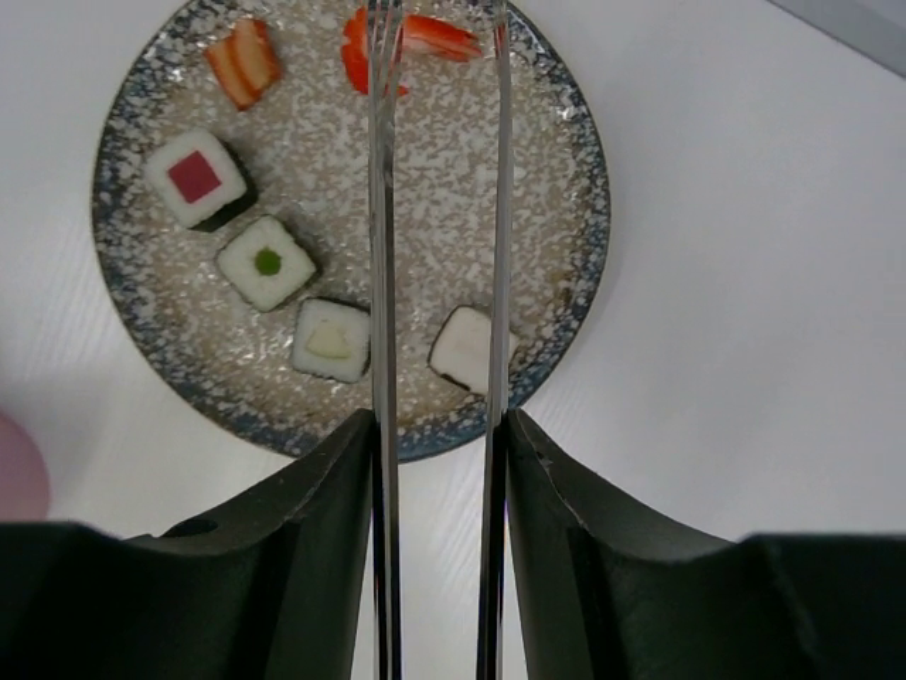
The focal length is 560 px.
What width must the gripper clear to close on the red-centred sushi roll at x=196, y=176? Reply in plain English.
The red-centred sushi roll at x=196, y=176 is approximately 0.043 meters in width.
camera to the red-centred sushi roll at x=196, y=176 distance pls
Reply in plain English.
The red-centred sushi roll at x=196, y=176 lies at roughly 0.280 meters from the camera.
distance the orange shrimp at x=429, y=36 and the speckled plate at x=221, y=353
Reply in plain English.
The distance separating the orange shrimp at x=429, y=36 and the speckled plate at x=221, y=353 is roughly 0.207 meters.
